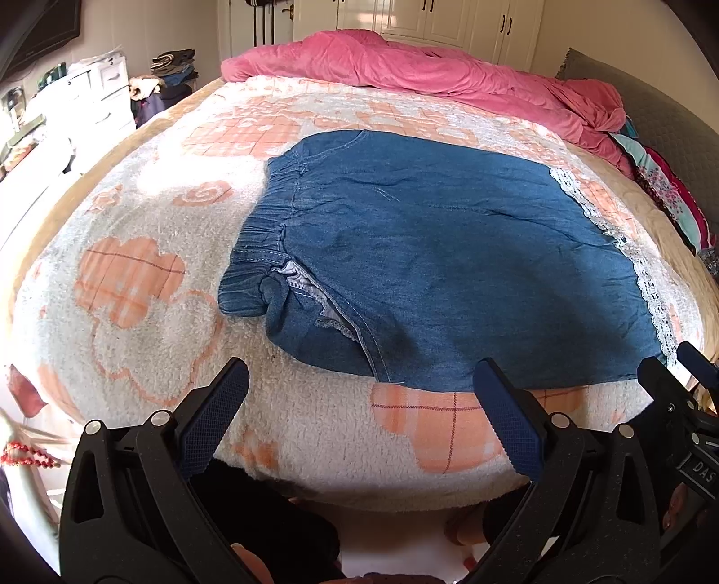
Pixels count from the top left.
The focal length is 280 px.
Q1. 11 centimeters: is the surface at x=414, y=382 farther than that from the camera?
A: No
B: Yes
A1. B

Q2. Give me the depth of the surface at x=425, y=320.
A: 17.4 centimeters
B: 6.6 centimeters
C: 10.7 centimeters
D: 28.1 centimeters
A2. A

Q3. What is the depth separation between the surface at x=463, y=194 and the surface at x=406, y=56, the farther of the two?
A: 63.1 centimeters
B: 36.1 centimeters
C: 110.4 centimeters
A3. B

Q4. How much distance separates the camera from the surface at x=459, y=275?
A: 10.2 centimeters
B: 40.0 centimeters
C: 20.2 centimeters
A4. C

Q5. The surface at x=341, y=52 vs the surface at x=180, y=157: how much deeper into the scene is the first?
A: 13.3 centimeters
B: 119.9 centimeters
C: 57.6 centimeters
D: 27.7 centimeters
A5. D

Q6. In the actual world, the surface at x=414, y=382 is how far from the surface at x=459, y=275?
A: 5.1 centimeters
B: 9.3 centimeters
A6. B

